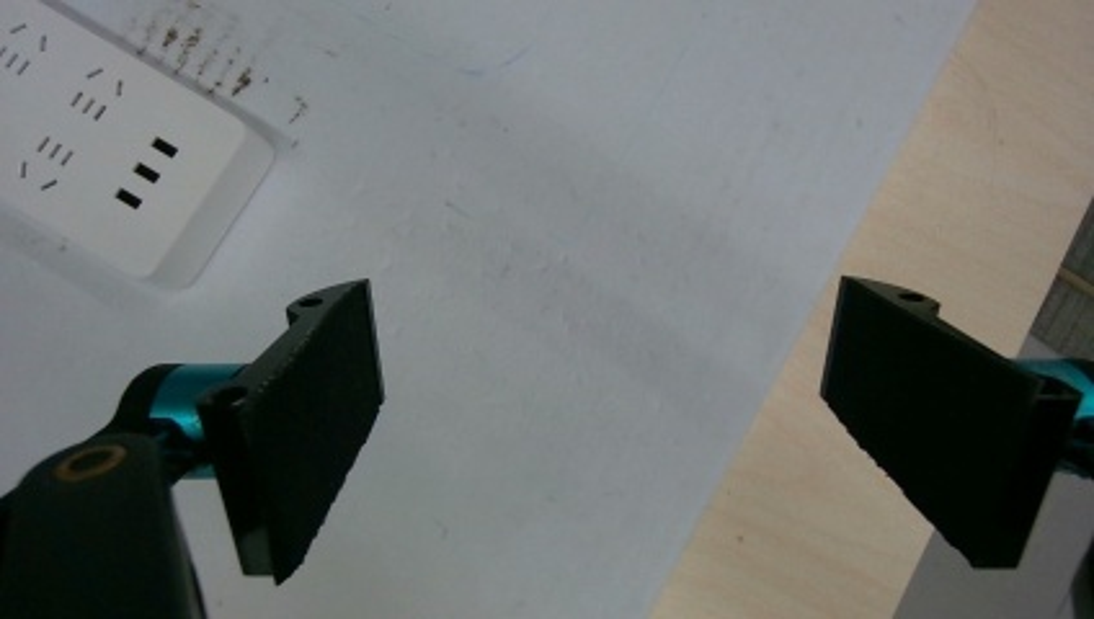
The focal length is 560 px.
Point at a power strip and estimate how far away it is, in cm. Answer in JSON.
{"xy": [104, 166], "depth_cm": 25.2}
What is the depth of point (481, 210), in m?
0.28
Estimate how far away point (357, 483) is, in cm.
26.7
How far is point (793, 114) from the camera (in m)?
0.29
